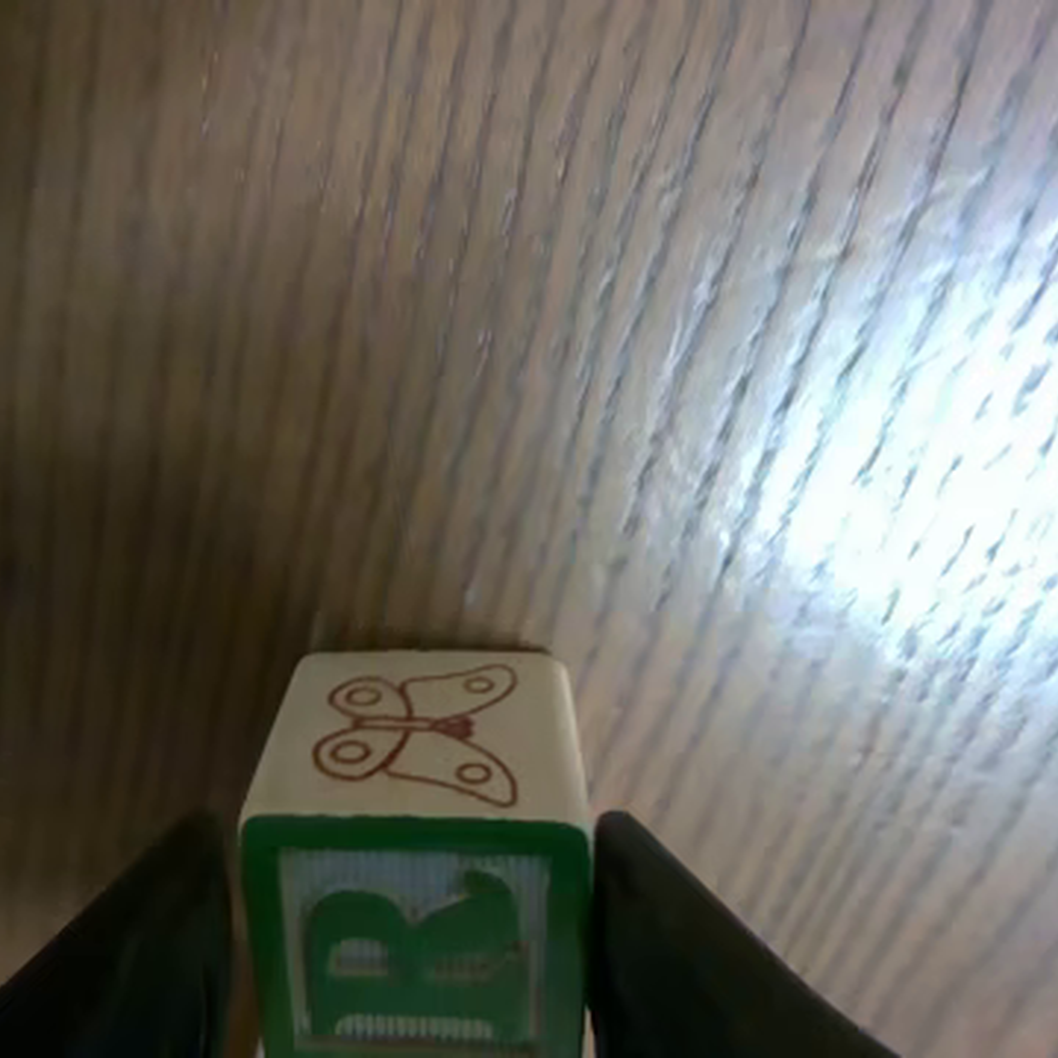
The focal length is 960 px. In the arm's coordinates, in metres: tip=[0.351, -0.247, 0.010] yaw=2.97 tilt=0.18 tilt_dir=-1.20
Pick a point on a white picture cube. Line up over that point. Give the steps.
White picture cube: pixel (418, 806)
Spot straight below the gripper: (385, 868)
Error right in the image ~ 0.004 m
Error up in the image ~ 0.014 m
Image right, in the arm's axes = (cos(yaw), sin(yaw)) = (cos(2.97), sin(2.97)) = (-0.985, 0.171)
Image up, in the arm's axes = (-sin(yaw), cos(yaw)) = (-0.171, -0.985)
Move = error right * image right + error up * image up = 0.004 * (-0.985, 0.171) + 0.014 * (-0.171, -0.985) = (-0.006, -0.013) m
Target = tip + move = (0.351, -0.247) + (-0.006, -0.013) = (0.345, -0.260) m
Distance to move = sqrt((-0.006)**2 + (-0.013)**2) = 0.014 m
Lined up before moving (within 0.02 m)? 0.014 < 0.02, so yes
